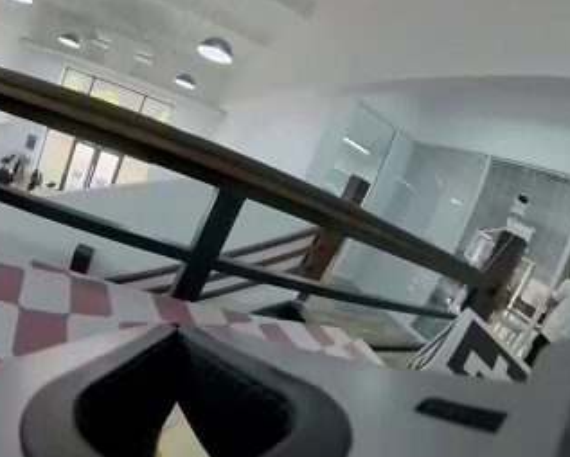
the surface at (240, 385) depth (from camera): 7.4 cm
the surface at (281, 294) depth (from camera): 254.1 cm
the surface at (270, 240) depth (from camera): 228.1 cm
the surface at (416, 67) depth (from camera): 225.1 cm
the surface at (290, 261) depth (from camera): 248.4 cm
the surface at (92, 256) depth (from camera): 167.6 cm
